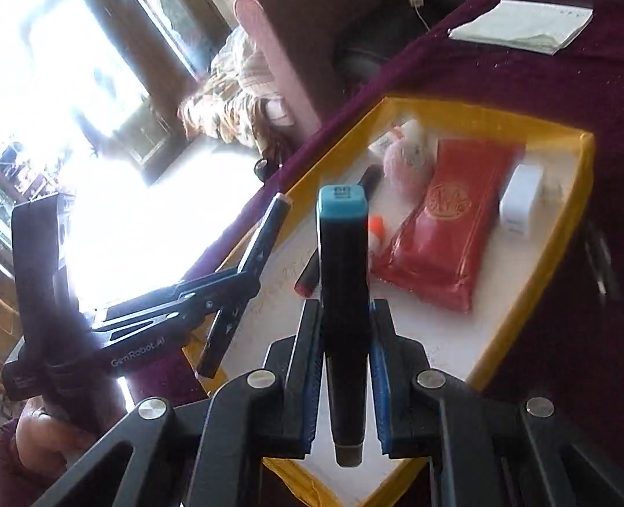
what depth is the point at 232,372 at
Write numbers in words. twenty-eight centimetres
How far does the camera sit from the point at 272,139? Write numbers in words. one hundred seventy-three centimetres
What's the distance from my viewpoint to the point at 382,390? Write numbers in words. eight centimetres
